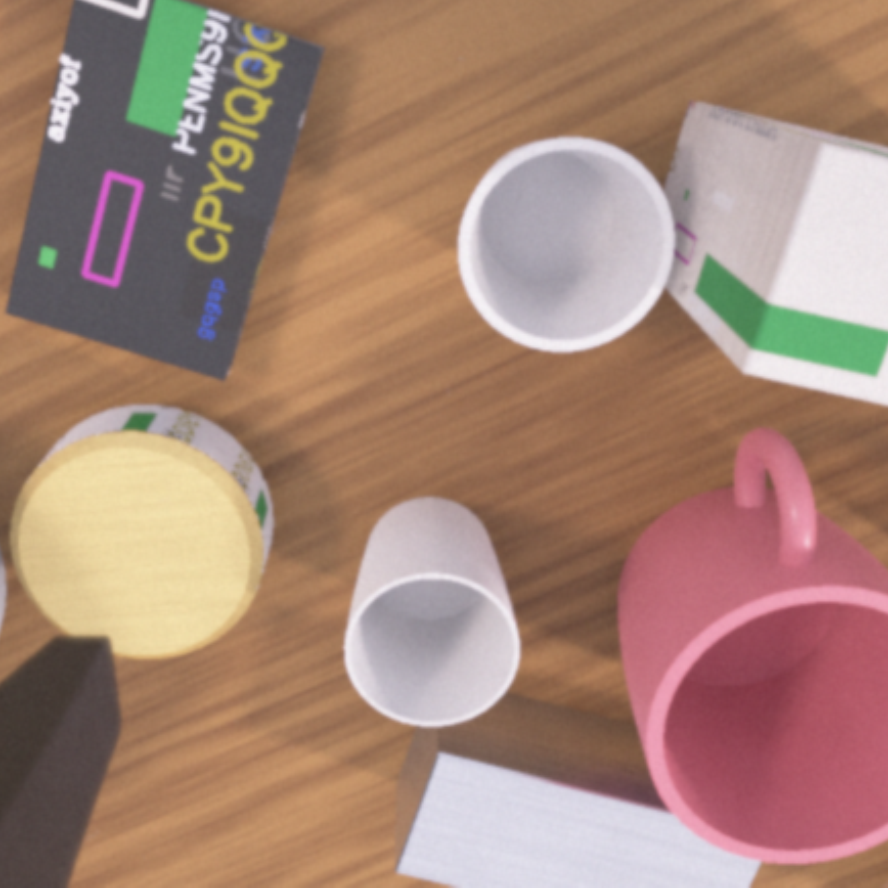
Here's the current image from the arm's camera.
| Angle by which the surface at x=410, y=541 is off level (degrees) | 86 |
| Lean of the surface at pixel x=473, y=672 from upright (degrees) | 3 |
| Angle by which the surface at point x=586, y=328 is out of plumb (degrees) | 8 |
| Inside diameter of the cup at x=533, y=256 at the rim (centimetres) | 5.6 |
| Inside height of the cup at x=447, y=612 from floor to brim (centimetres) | 5.8 |
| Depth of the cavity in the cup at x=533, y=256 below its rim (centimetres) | 4.9 |
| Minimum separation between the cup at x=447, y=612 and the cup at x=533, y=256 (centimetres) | 7.3 |
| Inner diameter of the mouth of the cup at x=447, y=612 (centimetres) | 5.2 |
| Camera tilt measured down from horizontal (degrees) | 68 |
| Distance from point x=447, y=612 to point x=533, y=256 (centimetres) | 13.4 |
